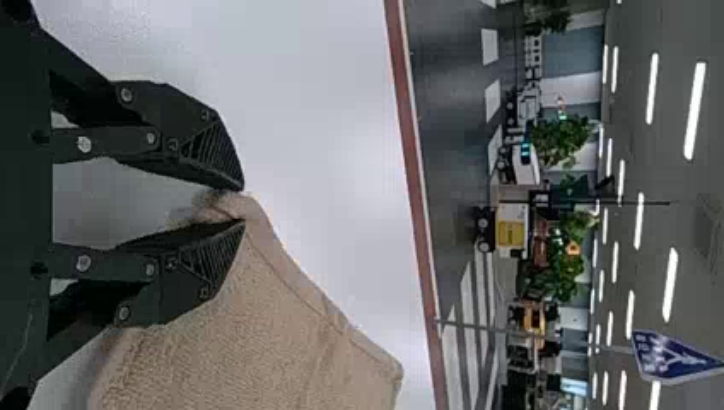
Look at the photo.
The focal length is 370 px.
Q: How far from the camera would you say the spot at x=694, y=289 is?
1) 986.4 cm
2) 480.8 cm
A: 2
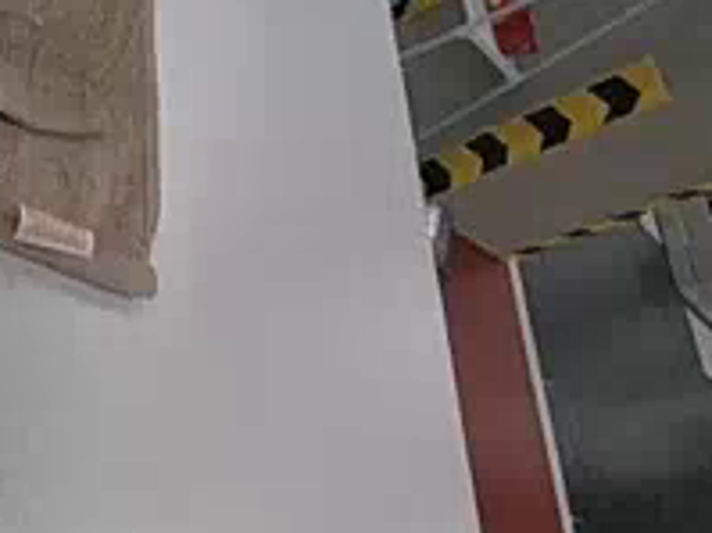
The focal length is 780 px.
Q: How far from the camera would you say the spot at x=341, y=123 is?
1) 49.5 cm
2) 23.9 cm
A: 1
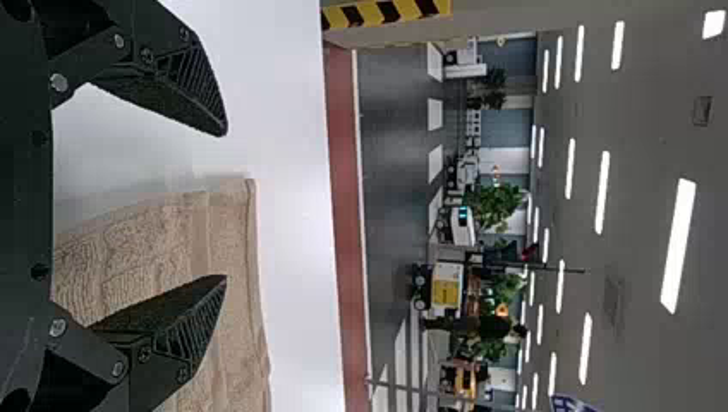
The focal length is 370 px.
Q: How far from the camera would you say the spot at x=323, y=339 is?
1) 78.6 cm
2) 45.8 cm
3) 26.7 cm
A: 2
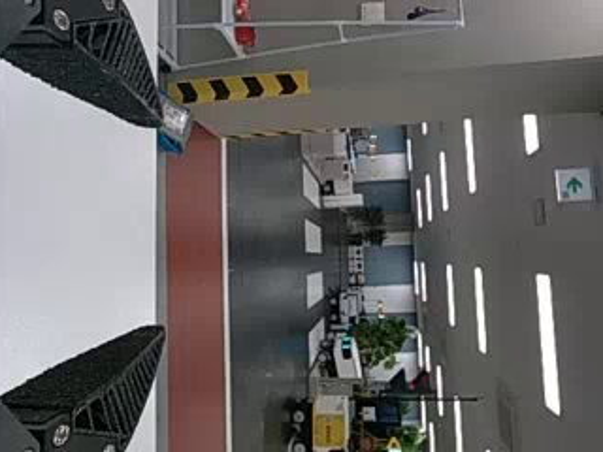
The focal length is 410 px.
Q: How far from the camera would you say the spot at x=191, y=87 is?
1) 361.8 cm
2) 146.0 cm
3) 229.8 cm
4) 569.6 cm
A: 3
